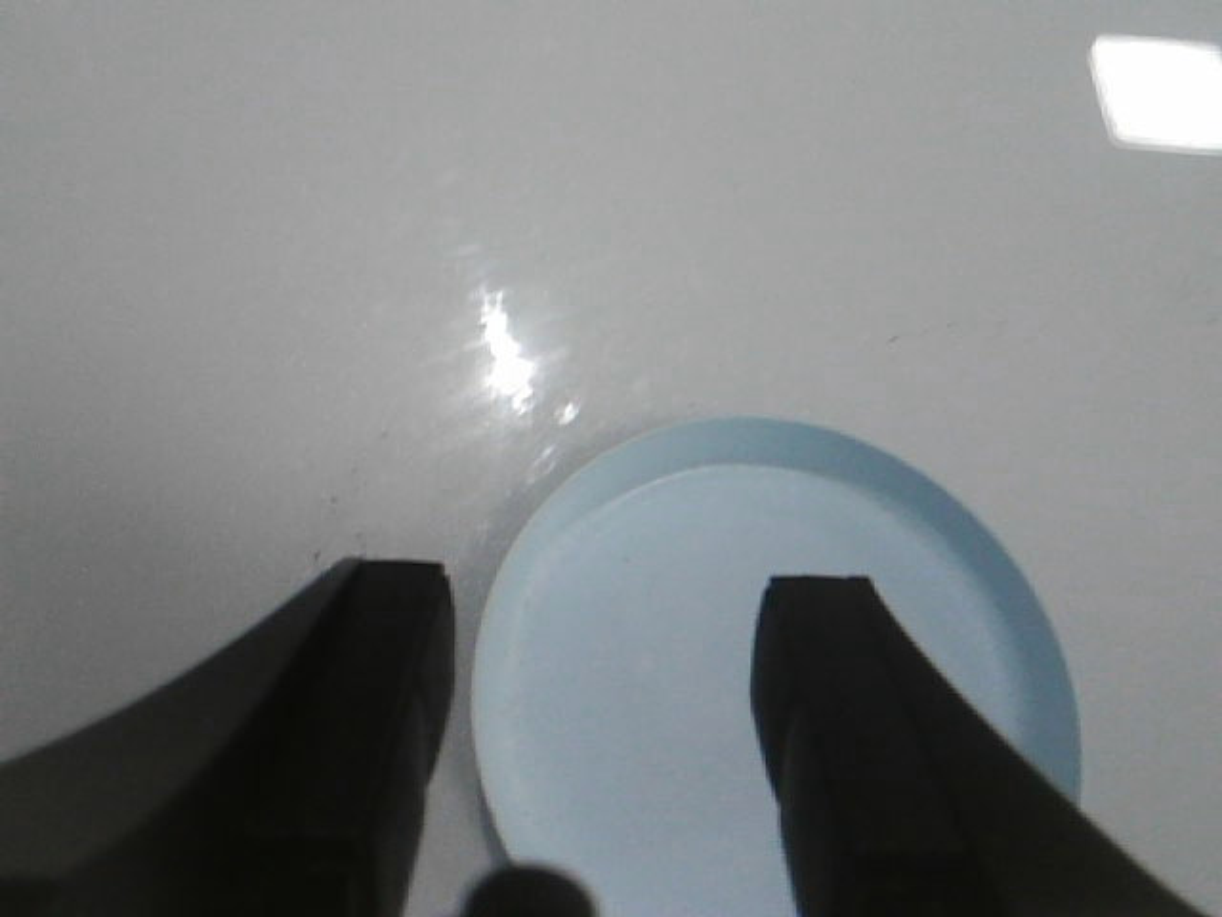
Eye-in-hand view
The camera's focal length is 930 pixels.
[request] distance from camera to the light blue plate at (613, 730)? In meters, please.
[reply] 0.297 m.
